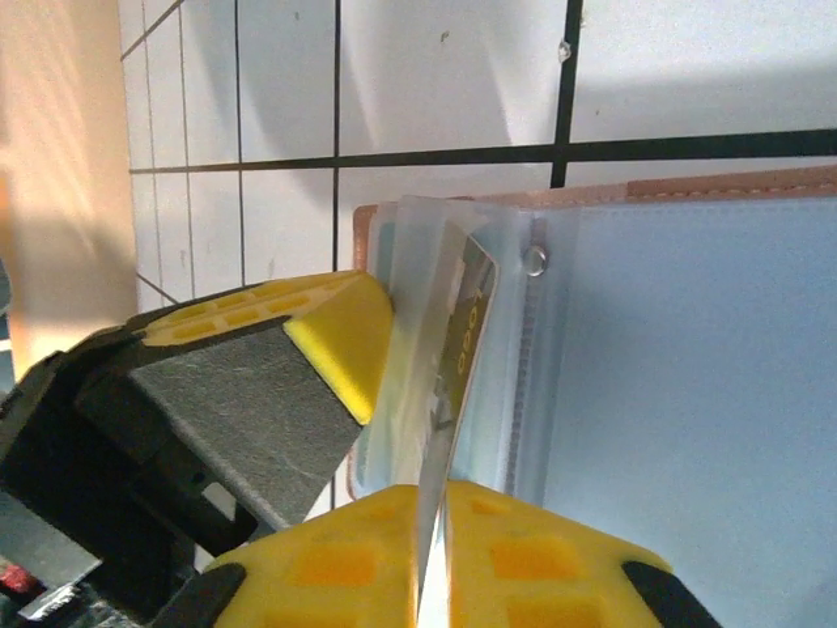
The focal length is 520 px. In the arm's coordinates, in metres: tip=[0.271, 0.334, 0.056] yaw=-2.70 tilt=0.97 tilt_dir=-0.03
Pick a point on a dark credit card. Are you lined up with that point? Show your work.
Dark credit card: at (464, 346)
Spot straight below the gripper: (574, 457)
Error right in the picture: about -0.020 m
Error up in the picture: about 0.025 m
Picture right, in the arm's axes = (cos(yaw), sin(yaw)) = (cos(-2.70), sin(-2.70)) = (-0.904, -0.427)
Picture up, in the arm's axes = (-sin(yaw), cos(yaw)) = (0.427, -0.904)
Move = error right * picture right + error up * picture up = -0.020 * (-0.904, -0.427) + 0.025 * (0.427, -0.904) = (0.029, -0.014) m
New position = tip + move = (0.271, 0.334) + (0.029, -0.014) = (0.300, 0.320) m
Length of the move = sqrt(0.029^2 + (-0.014)^2) = 0.032 m
Lined up (within 0.02 m)? 0.032 >= 0.02, so no
